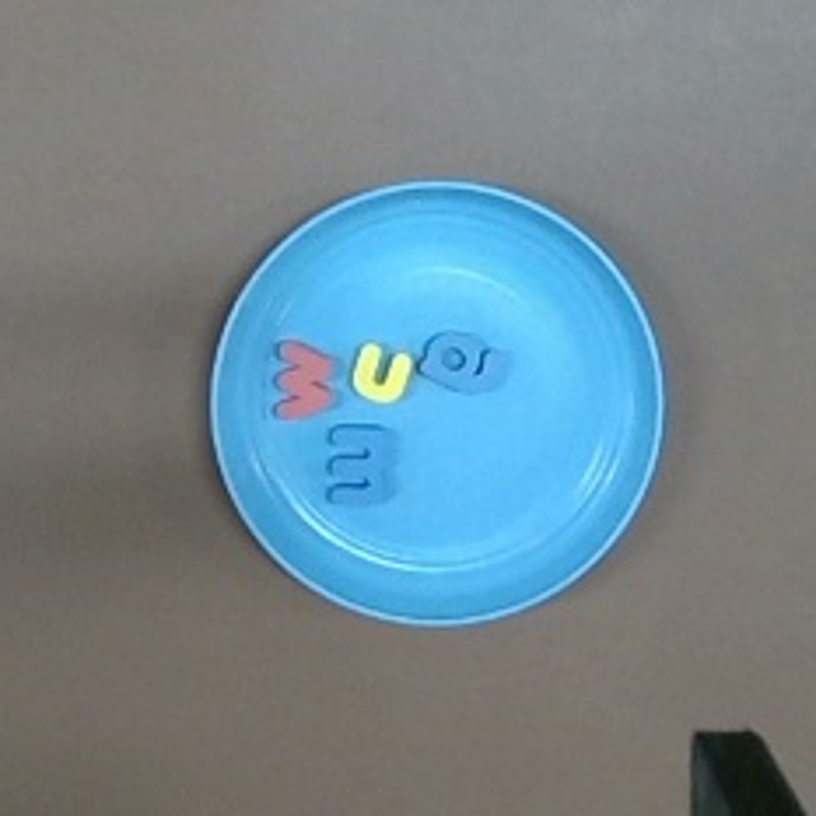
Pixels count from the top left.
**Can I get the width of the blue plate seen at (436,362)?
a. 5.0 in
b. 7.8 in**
b.

